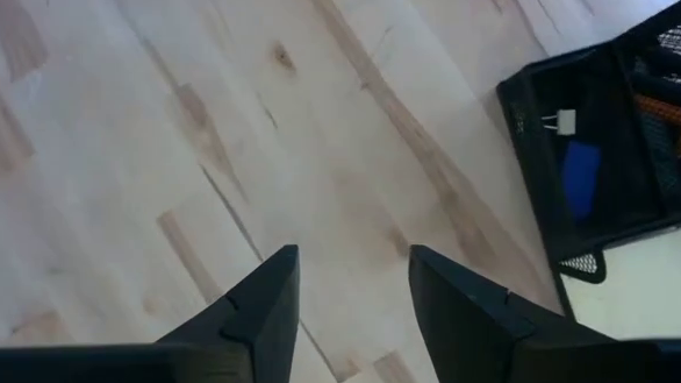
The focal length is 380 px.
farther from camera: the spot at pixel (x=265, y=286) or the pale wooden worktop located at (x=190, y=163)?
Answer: The pale wooden worktop located at (x=190, y=163)
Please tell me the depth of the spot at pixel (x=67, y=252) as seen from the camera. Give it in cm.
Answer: 24.2 centimeters
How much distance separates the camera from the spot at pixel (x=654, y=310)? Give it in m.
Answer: 0.239 meters
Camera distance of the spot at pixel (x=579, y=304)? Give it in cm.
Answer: 24.1 centimeters
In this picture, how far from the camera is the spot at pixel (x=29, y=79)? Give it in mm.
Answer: 245 millimeters
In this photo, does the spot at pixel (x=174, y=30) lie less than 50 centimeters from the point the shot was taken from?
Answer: Yes
